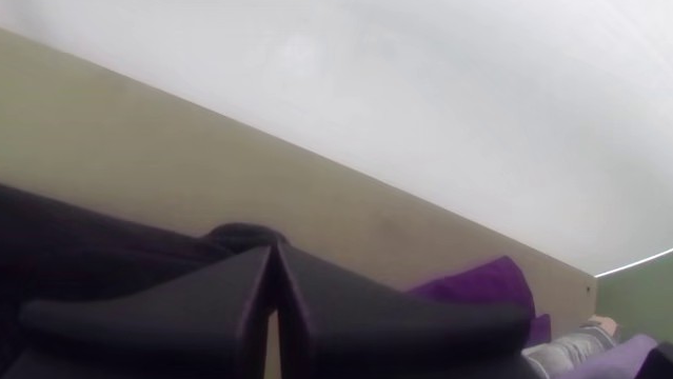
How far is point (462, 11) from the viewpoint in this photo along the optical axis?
0.924 feet

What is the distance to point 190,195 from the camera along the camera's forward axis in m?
0.284

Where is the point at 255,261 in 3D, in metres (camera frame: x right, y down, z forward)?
(-0.018, 0.017, 0.081)

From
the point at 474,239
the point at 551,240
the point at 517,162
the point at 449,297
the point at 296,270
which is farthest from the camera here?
the point at 551,240

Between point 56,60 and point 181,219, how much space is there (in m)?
0.238

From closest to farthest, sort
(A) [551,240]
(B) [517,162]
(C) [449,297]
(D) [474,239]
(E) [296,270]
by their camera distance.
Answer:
1. (E) [296,270]
2. (C) [449,297]
3. (D) [474,239]
4. (B) [517,162]
5. (A) [551,240]

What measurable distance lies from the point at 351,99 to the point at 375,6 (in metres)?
0.128

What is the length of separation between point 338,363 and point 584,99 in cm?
39.4

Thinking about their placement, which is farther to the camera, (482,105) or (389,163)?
(389,163)

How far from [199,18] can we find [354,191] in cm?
25.9

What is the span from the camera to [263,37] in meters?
0.362

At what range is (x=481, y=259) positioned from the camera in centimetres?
33.8

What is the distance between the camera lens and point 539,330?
269mm

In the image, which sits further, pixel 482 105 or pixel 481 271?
pixel 482 105

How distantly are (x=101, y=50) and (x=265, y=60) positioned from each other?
28.9 cm

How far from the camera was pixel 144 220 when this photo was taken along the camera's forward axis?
26.5 cm

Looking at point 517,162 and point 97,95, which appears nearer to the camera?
point 97,95

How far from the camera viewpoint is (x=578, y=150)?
1.208 ft

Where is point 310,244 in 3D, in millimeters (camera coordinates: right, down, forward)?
(-21, 46, 298)

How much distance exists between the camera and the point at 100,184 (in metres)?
0.262

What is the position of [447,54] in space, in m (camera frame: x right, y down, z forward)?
(0.111, -0.128, 0.324)

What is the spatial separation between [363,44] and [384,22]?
0.119 feet

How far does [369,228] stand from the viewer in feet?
1.041
